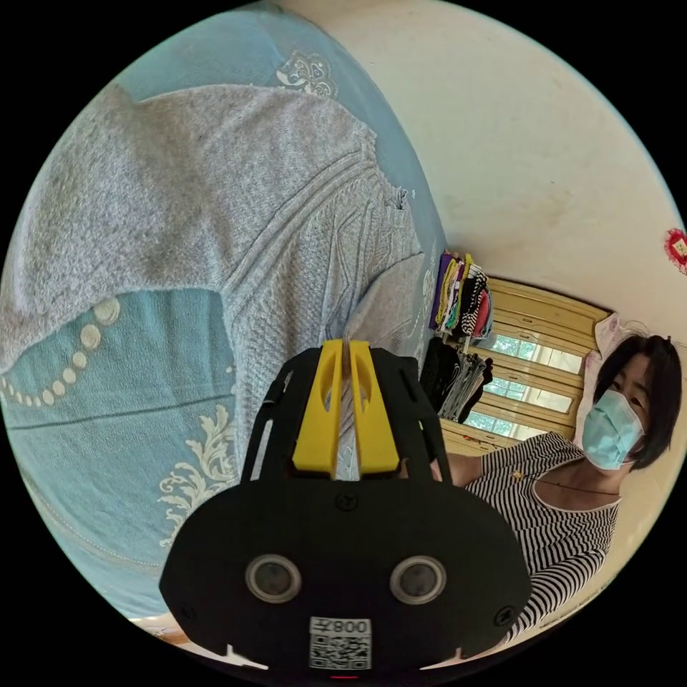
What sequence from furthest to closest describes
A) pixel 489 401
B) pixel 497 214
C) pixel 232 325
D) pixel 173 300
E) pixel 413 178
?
pixel 489 401, pixel 497 214, pixel 413 178, pixel 232 325, pixel 173 300

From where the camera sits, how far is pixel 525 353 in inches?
52.45

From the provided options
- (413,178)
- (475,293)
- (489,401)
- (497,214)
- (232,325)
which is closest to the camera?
(232,325)

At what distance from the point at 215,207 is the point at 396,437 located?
17.2cm

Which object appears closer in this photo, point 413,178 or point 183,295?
point 183,295

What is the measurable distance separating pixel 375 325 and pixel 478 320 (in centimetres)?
111.6

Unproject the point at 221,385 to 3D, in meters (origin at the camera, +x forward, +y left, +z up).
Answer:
(0.150, 0.108, -0.032)

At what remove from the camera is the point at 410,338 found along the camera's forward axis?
2.127 feet

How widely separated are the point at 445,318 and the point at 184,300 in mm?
992

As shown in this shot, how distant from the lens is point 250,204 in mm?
119

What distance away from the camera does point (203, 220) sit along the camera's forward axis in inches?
3.76

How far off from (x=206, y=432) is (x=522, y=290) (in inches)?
78.58

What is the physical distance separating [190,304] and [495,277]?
1939mm

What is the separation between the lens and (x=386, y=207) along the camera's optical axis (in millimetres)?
290

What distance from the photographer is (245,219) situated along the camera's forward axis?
0.394 feet

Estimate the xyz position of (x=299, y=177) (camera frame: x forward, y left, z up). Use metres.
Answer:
(0.139, 0.043, 0.154)

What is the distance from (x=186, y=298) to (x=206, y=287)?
1.7 centimetres

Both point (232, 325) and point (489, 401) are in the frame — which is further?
point (489, 401)

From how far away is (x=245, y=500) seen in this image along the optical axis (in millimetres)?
44

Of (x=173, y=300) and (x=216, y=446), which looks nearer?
(x=173, y=300)

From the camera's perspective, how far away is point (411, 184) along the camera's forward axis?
1.198 ft

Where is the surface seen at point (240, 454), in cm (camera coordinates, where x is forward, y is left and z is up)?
(17.3, 11.0, -10.9)

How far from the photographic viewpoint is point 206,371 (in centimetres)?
13.7
